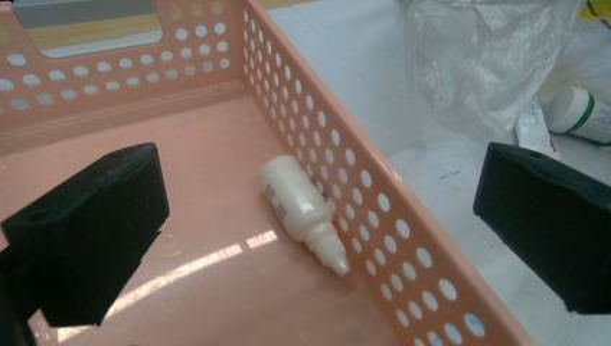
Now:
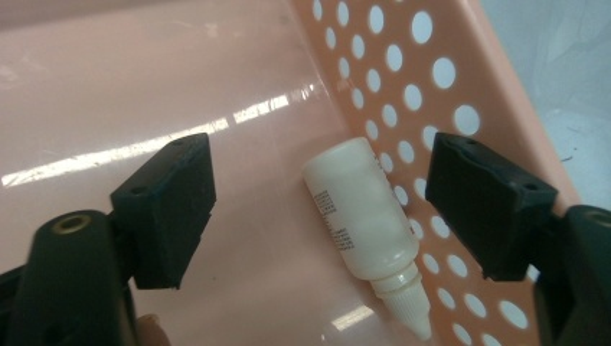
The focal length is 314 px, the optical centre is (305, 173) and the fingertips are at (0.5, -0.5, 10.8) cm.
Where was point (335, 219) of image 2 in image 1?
[276, 200]
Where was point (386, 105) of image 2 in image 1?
[300, 133]
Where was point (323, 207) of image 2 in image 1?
[269, 196]
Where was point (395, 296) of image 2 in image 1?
[318, 243]
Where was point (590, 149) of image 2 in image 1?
[471, 165]
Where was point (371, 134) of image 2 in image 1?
[299, 156]
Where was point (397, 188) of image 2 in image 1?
[317, 183]
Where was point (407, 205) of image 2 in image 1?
[324, 190]
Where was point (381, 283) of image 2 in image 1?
[308, 234]
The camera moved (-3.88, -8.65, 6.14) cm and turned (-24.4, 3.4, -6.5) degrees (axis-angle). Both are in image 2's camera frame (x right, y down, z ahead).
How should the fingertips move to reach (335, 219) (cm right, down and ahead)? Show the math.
In image 1: (276, 200)
Lens distortion: small
With the camera's turn undone = (276, 200) rotated by (24.4, -3.4, 6.5) degrees = (259, 57)
Shift in y = 57 - 219 = -162 px
Pixels from centre = 57 - 173 = -116 px
Depth = (focal length × move down - pixels from centre × move ahead) / shift = (314 × (-8.65) - (-116) × 6.14) / (-162) = (-2716.1 - (-712.24)) / (-162) = -2003.86 / (-162) = 12.4 cm
Right of the camera = (x - centre x) × depth / focal length = (335 - 305) × 12.4 / 314 = 1.2 cm
Down from the camera = (y - centre y) × depth / focal length = (219 - 173) × 12.4 / 314 = 1.8 cm
From the fingertips = (right, down, depth) - fingertips = (1.2, 1.8, 12.4) - (0.5, -0.5, 10.8) = (0.7, 2.3, 1.6) cm
If I closed now, would that point be between the fingertips? no
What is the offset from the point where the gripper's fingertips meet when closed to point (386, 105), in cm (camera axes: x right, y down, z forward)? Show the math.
In image 1: (300, 133)
Lens distortion: small
With the camera's turn undone = (300, 133) rotated by (24.4, -3.4, 6.5) degrees = (293, -22)
Shift in y = -22 - 105 = -127 px
Pixels from centre = -22 - 173 = -195 px
Depth = (focal length × move down - pixels from centre × move ahead) / shift = (314 × (-8.65) - (-195) × 6.14) / (-127) = (-2716.1 - (-1197.3)) / (-127) = -1518.8 / (-127) = 12.0 cm
Right of the camera = (x - centre x) × depth / focal length = (386 - 305) × 12.0 / 314 = 3.1 cm
Down from the camera = (y - centre y) × depth / focal length = (105 - 173) × 12.0 / 314 = -2.6 cm
From the fingertips = (right, down, depth) - fingertips = (3.1, -2.6, 12.0) - (0.5, -0.5, 10.8) = (2.6, -2.1, 1.2) cm
If I closed now, would that point be between the fingertips? no
